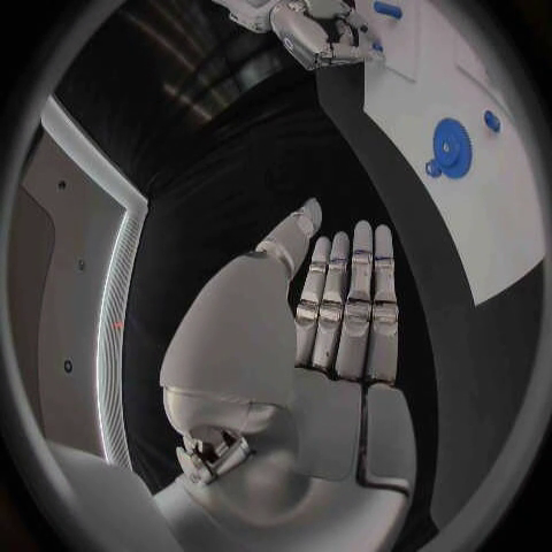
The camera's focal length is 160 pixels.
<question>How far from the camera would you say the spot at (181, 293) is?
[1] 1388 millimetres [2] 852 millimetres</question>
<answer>2</answer>
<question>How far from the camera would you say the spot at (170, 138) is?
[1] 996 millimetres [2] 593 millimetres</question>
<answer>1</answer>
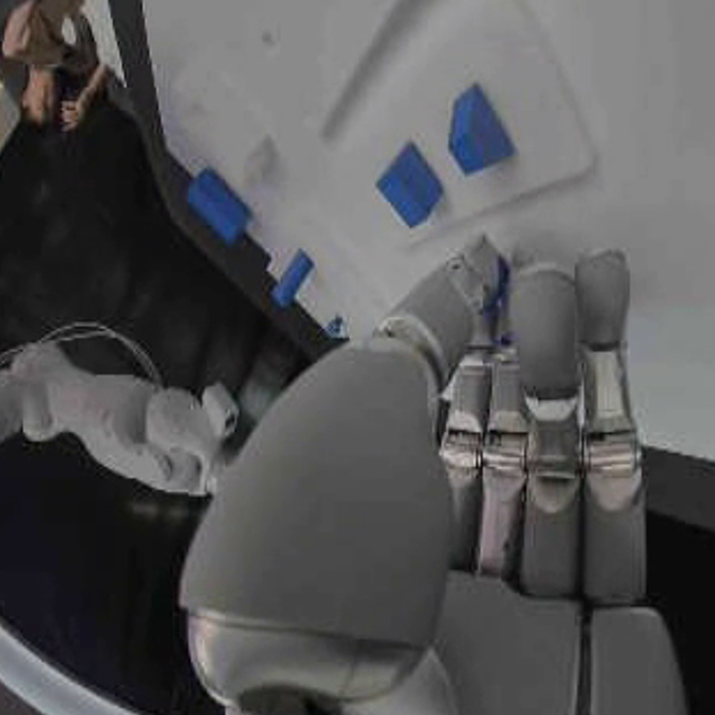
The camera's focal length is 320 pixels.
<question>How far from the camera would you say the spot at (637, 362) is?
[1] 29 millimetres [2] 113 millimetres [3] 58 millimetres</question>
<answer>2</answer>
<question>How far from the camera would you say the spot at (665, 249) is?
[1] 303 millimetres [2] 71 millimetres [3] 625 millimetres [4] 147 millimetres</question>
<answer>2</answer>
